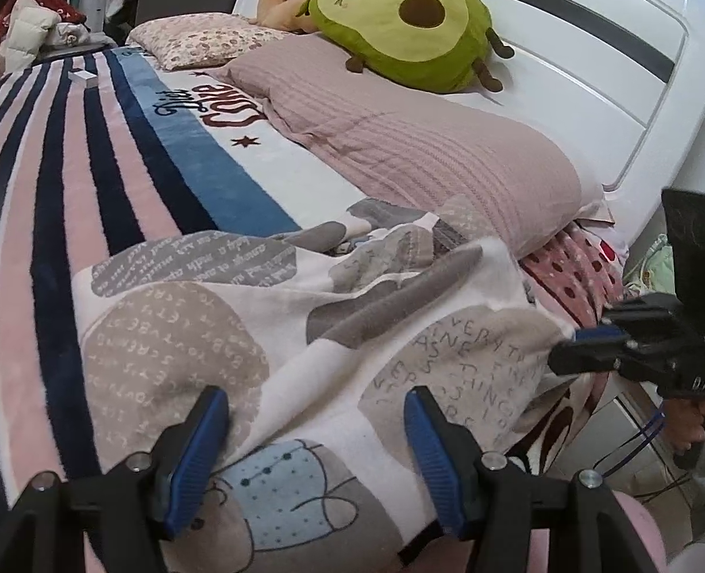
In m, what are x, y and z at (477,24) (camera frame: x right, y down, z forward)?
(0.249, -0.491, 0.499)

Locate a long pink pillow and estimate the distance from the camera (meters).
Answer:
(423,155), 0.344 meters

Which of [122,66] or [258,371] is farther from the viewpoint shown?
[122,66]

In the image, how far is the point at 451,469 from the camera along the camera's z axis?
7.8 centimetres

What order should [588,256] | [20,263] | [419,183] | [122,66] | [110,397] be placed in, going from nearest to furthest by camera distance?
[110,397] → [20,263] → [419,183] → [588,256] → [122,66]

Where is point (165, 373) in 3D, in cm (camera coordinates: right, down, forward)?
(-7.0, 3.2, 11.7)

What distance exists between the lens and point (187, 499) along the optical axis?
0.068 metres

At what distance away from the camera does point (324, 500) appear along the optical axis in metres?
0.101

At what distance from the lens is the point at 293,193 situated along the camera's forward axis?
346 mm

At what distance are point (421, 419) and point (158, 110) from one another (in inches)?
21.90

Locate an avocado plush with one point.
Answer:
(412, 29)

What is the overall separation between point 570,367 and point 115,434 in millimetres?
211

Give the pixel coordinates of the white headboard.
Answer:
[607, 46]

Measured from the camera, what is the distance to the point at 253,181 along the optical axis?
345mm

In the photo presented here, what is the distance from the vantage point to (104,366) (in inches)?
4.62

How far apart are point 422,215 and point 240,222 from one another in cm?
15.3

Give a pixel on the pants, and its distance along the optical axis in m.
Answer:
(320, 350), 0.135 m

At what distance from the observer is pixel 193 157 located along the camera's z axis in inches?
13.95

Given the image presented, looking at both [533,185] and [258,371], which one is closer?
[258,371]

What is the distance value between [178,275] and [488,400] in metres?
0.153

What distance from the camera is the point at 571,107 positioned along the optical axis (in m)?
0.515
